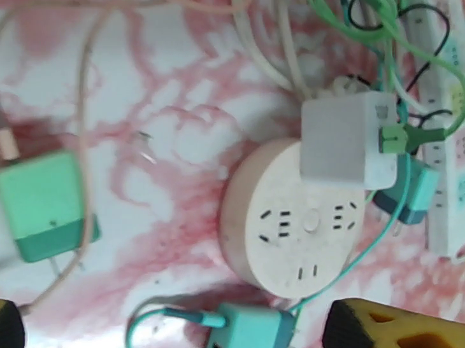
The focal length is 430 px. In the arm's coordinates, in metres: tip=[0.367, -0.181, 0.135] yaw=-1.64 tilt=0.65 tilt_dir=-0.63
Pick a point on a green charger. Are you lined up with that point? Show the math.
Green charger: at (43, 206)
Going straight down, the gripper lands at: (62, 228)
Offset right in the image: about -0.008 m
Offset up in the image: about 0.010 m
Image right, in the arm's axes = (cos(yaw), sin(yaw)) = (cos(-1.64), sin(-1.64)) = (-0.069, -0.998)
Image up, in the arm's axes = (-sin(yaw), cos(yaw)) = (0.998, -0.069)
Move = offset right * image right + offset up * image up = -0.008 * (-0.069, -0.998) + 0.010 * (0.998, -0.069) = (0.011, 0.007) m
Target = tip + move = (0.367, -0.181) + (0.011, 0.007) = (0.378, -0.174) m
Distance to move = sqrt(0.011^2 + 0.007^2) = 0.013 m
Lined up (within 0.02 m)? 0.013 < 0.02, so yes
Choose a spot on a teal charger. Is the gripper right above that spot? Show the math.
Teal charger: at (250, 336)
Going straight down, the gripper lands at: (62, 228)
Offset right in the image: about 0.107 m
Offset up in the image: about -0.077 m
Image right, in the arm's axes = (cos(yaw), sin(yaw)) = (cos(-1.64), sin(-1.64)) = (-0.069, -0.998)
Image up, in the arm's axes = (-sin(yaw), cos(yaw)) = (0.998, -0.069)
Move = offset right * image right + offset up * image up = 0.107 * (-0.069, -0.998) + (-0.077) * (0.998, -0.069) = (-0.084, -0.101) m
Target = tip + move = (0.367, -0.181) + (-0.084, -0.101) = (0.283, -0.282) m
Distance to move = sqrt((-0.084)^2 + (-0.101)^2) = 0.131 m
Lined up (within 0.02 m)? 0.131 >= 0.02, so no
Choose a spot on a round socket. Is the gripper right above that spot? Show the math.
Round socket: at (285, 231)
Going straight down, the gripper lands at: (62, 228)
Offset right in the image: about 0.126 m
Offset up in the image: about -0.012 m
Image right, in the arm's axes = (cos(yaw), sin(yaw)) = (cos(-1.64), sin(-1.64)) = (-0.069, -0.998)
Image up, in the arm's axes = (-sin(yaw), cos(yaw)) = (0.998, -0.069)
Move = offset right * image right + offset up * image up = 0.126 * (-0.069, -0.998) + (-0.012) * (0.998, -0.069) = (-0.021, -0.125) m
Target = tip + move = (0.367, -0.181) + (-0.021, -0.125) = (0.346, -0.306) m
Distance to move = sqrt((-0.021)^2 + (-0.125)^2) = 0.127 m
Lined up (within 0.02 m)? 0.127 >= 0.02, so no
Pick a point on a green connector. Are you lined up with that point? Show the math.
Green connector: at (390, 139)
Going straight down, the gripper lands at: (62, 228)
Offset right in the image: about 0.146 m
Offset up in the image: about 0.039 m
Image right, in the arm's axes = (cos(yaw), sin(yaw)) = (cos(-1.64), sin(-1.64)) = (-0.069, -0.998)
Image up, in the arm's axes = (-sin(yaw), cos(yaw)) = (0.998, -0.069)
Move = offset right * image right + offset up * image up = 0.146 * (-0.069, -0.998) + 0.039 * (0.998, -0.069) = (0.029, -0.148) m
Target = tip + move = (0.367, -0.181) + (0.029, -0.148) = (0.396, -0.329) m
Distance to move = sqrt(0.029^2 + (-0.148)^2) = 0.151 m
Lined up (within 0.02 m)? 0.151 >= 0.02, so no
